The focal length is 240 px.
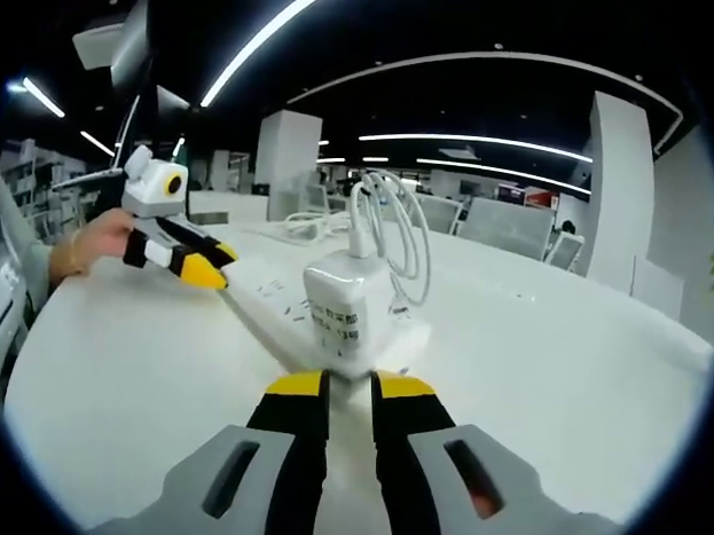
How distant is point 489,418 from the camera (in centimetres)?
11.1

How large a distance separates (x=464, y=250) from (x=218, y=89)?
438.3cm

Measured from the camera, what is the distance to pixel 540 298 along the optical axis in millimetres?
328

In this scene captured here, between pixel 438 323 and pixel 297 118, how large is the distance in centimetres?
522.9

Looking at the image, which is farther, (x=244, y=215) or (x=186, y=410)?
(x=244, y=215)

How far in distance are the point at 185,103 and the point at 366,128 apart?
14.215 feet

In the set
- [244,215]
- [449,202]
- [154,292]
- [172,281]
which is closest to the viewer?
[154,292]

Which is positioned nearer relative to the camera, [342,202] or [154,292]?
[154,292]

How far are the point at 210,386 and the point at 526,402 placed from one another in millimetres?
209

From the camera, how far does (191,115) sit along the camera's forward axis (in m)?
1.210

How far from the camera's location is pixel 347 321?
4.59 inches

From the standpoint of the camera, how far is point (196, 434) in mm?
78

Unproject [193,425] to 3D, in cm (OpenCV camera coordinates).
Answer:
(-8.3, 8.1, 8.3)

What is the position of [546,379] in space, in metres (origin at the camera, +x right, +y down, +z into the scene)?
(0.158, 0.093, 0.140)

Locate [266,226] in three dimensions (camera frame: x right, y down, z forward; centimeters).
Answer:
(-24.8, -11.4, 62.9)

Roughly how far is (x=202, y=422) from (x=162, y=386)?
0.040 metres

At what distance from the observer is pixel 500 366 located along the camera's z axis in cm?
16.3

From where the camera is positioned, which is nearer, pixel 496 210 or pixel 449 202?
pixel 496 210

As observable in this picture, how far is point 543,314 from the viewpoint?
267 mm

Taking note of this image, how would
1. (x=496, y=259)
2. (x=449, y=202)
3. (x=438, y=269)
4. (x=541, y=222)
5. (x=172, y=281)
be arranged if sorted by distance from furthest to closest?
(x=449, y=202) → (x=541, y=222) → (x=496, y=259) → (x=438, y=269) → (x=172, y=281)

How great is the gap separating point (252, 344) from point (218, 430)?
8.0 centimetres

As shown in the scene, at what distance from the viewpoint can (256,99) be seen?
3.562 metres

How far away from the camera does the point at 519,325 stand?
0.763 feet
